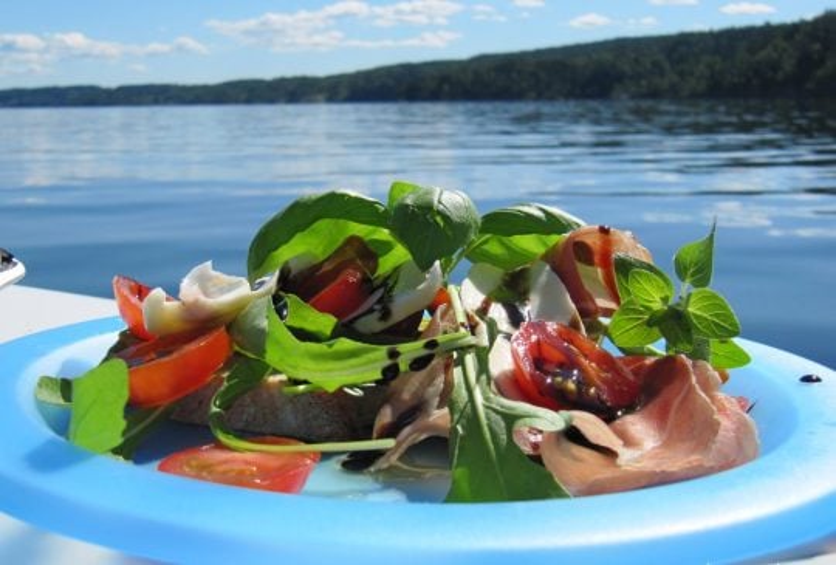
In the real scene, the open-faced sandwich seen at (429, 350) and the slice of bread seen at (291, 412) are separated by 5.8 cm, point to point.
Looking through the camera, the tomato slice seen at (245, 466) is about 42.1 cm away.
The picture puts the prosciutto slice seen at (657, 435) at a depth of 41.9 cm.
